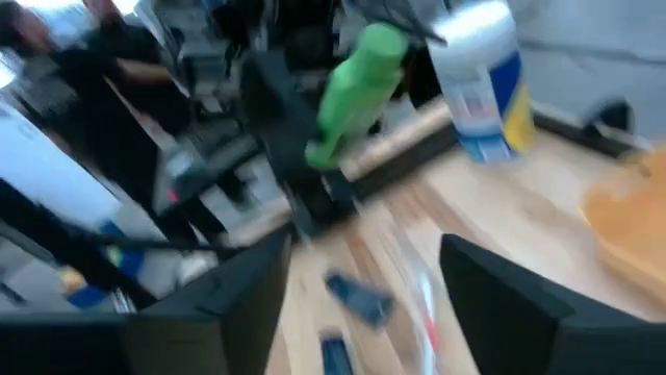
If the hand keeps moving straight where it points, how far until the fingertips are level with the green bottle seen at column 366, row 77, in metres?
around 0.081 m
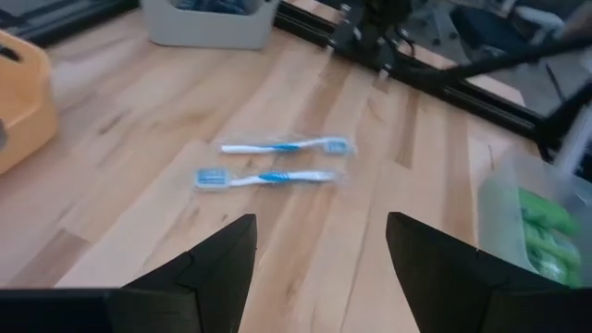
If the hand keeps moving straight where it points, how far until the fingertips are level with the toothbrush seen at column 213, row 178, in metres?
around 0.184 m
